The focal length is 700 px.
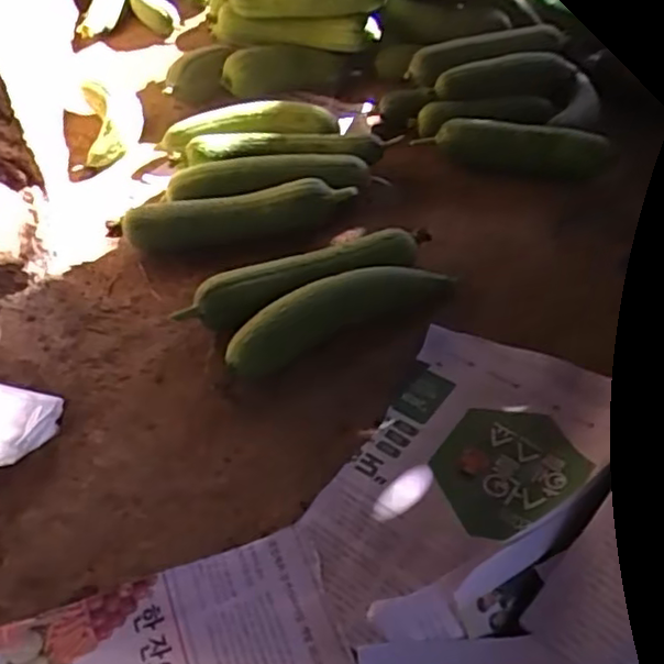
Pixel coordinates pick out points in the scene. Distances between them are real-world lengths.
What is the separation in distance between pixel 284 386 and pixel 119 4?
78.7 centimetres

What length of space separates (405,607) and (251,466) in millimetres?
168

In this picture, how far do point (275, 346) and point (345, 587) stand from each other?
0.688 feet

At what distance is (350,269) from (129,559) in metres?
0.305

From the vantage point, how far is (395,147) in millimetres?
796

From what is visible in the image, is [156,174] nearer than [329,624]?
No

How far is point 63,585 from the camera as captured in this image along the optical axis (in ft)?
1.609

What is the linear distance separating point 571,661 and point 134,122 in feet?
2.536

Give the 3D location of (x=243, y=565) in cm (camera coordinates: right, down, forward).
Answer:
(-6.3, 16.5, 49.5)

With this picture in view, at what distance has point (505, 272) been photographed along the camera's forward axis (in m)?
0.697

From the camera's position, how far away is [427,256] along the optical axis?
2.268ft

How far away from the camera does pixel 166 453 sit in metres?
0.561

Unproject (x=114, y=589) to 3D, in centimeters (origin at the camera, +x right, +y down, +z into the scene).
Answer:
(-15.1, 17.9, 48.7)

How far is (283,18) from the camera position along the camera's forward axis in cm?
90.3

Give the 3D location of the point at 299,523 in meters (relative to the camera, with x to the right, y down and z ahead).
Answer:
(-0.024, 0.141, 0.515)

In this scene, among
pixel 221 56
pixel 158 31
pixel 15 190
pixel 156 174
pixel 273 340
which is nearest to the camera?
pixel 273 340

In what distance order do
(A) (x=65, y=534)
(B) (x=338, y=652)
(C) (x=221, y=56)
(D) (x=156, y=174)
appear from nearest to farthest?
(B) (x=338, y=652)
(A) (x=65, y=534)
(D) (x=156, y=174)
(C) (x=221, y=56)

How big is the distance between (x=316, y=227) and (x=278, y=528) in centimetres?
33.9

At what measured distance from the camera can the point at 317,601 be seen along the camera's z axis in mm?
478

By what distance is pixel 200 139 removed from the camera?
2.565 ft

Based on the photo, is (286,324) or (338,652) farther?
(286,324)

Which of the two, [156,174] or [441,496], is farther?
[156,174]

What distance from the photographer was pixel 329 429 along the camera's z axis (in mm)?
568
